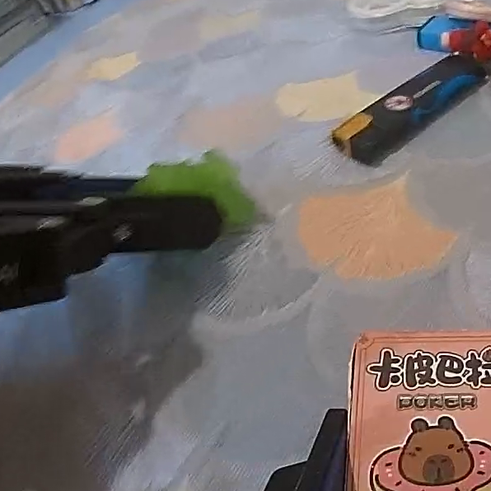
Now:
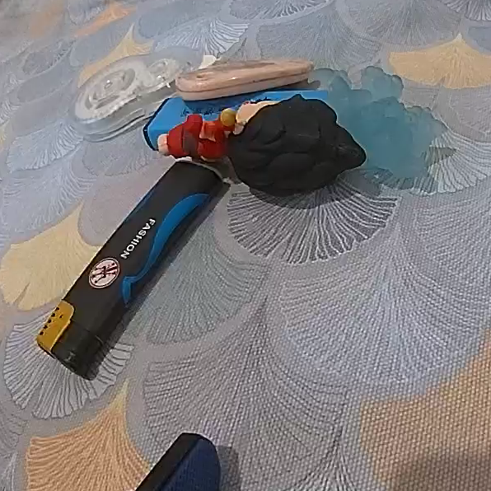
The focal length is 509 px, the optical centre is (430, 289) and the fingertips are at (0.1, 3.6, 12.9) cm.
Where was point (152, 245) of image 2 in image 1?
[437, 96]
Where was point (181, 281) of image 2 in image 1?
[453, 125]
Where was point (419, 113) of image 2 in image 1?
out of view
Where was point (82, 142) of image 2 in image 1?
[351, 32]
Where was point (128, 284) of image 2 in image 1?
[417, 114]
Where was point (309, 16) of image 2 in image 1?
out of view
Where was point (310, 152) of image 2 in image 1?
out of view
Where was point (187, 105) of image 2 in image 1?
[455, 21]
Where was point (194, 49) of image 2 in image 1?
out of view
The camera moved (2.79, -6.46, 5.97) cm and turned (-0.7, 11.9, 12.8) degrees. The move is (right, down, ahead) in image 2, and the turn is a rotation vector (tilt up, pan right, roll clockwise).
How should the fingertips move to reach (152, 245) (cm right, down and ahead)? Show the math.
In image 1: (437, 96)
Lens distortion: noticeable, but triangulation still works here
Corrected for the turn = (437, 96) rotated by (0.7, -11.9, -12.8) degrees = (285, 99)
Disparity in y = 99 − 245 = -146 px
Pixels from centre = 99 − 289 = -190 px
Depth = (focal length × move down − pixels from centre × move ahead) ÷ disparity = (509 × (-6.46) − (-190) × 5.97) ÷ (-146) = (-3288.14 − (-1134.3)) ÷ (-146) = -2153.84 ÷ (-146) = 14.8 cm
Right of the camera ≈ -9.1 cm
Down from the camera ≈ -1.4 cm
From the fingertips = (right, down, depth) − fingertips = (-9.1, -1.4, 14.8) − (0.1, 3.6, 12.9) = (-9.2, -5.0, 1.9) cm
Between the fingers? no
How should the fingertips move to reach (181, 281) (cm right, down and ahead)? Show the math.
In image 1: (453, 125)
Lens distortion: noticeable, but triangulation still works here
Corrected for the turn = (453, 125) rotated by (0.7, -11.9, -12.8) degrees = (308, 126)
Disparity in y = 126 − 281 = -155 px
Pixels from centre = 126 − 289 = -163 px
Depth = (focal length × move down − pixels from centre × move ahead) ÷ disparity = (509 × (-6.46) − (-163) × 5.97) ÷ (-155) = (-3288.14 − (-973.11)) ÷ (-155) = -2315.03 ÷ (-155) = 14.9 cm
Right of the camera ≈ -7.9 cm
Down from the camera ≈ -0.3 cm
From the fingertips = (right, down, depth) − fingertips = (-7.9, -0.3, 14.9) − (0.1, 3.6, 12.9) = (-8.0, -3.9, 2.0) cm
Between the fingers? no
